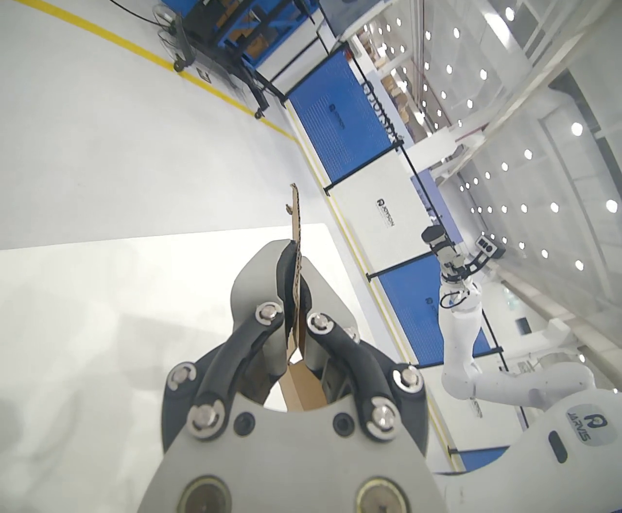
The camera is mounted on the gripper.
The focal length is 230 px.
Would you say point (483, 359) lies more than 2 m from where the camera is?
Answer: yes
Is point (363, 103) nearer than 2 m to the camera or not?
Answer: no
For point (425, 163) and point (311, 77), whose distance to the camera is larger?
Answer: point (425, 163)
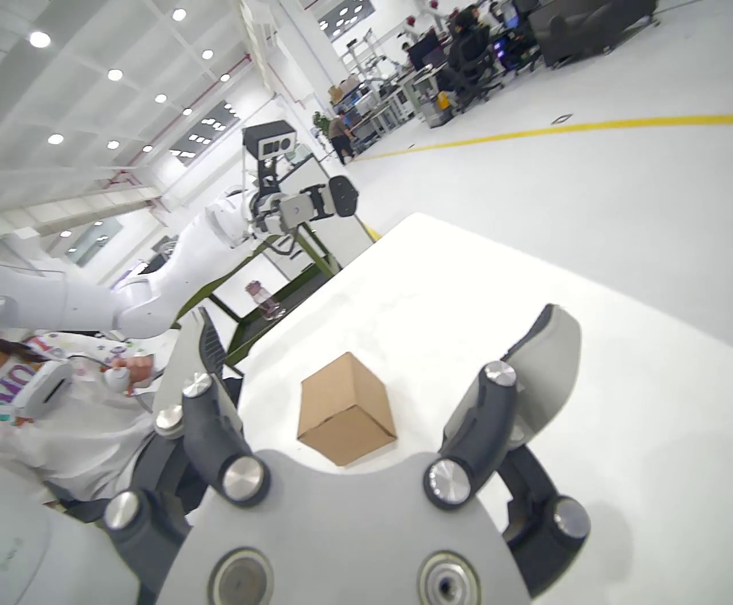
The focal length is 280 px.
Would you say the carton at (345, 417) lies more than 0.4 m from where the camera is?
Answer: no
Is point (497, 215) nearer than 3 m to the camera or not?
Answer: yes
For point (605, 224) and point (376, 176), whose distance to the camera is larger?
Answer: point (376, 176)
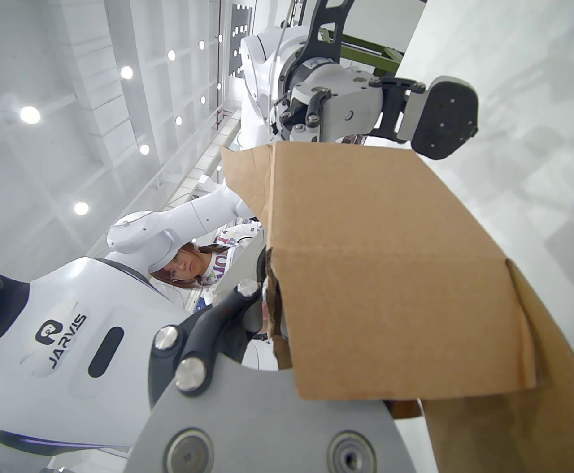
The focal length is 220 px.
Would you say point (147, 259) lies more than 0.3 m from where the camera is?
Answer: yes
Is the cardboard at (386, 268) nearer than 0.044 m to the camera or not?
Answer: no
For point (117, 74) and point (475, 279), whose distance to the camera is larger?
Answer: point (117, 74)
